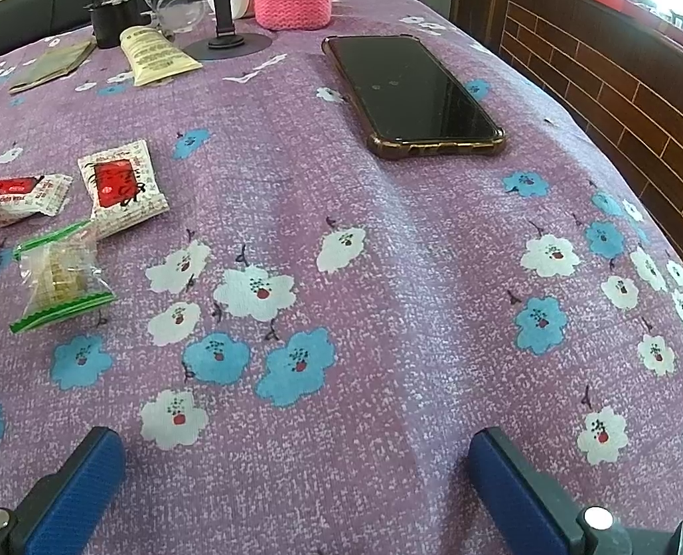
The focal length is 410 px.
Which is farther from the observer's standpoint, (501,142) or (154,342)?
(501,142)

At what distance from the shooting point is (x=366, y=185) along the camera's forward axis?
17.3 centimetres

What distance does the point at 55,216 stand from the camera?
6.62 inches

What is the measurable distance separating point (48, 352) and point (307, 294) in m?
0.10

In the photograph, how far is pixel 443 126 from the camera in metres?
0.21

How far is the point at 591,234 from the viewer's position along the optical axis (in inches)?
6.37

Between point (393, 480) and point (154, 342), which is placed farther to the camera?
point (154, 342)

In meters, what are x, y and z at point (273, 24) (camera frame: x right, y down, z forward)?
(-0.060, -0.253, 0.345)

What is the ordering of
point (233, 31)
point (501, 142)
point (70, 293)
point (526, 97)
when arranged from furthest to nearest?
point (233, 31), point (526, 97), point (501, 142), point (70, 293)

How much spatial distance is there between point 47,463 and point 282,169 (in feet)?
0.51

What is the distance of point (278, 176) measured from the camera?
181 millimetres

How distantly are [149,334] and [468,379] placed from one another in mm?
107

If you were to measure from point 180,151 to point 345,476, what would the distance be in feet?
0.57

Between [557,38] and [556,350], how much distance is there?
3.313 feet

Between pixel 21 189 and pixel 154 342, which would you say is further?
pixel 21 189

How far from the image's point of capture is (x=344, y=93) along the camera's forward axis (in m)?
0.23

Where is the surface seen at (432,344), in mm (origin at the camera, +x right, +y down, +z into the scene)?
(30, 21, 129)

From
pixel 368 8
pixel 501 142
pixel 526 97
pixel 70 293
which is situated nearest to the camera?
pixel 70 293

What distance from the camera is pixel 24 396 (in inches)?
4.23

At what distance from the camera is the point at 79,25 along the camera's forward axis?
98.0 centimetres

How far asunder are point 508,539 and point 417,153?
6.88 inches

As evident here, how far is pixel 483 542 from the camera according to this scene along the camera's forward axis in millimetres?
87

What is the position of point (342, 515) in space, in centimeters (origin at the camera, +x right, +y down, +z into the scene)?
(0.1, 6.2, 9.4)
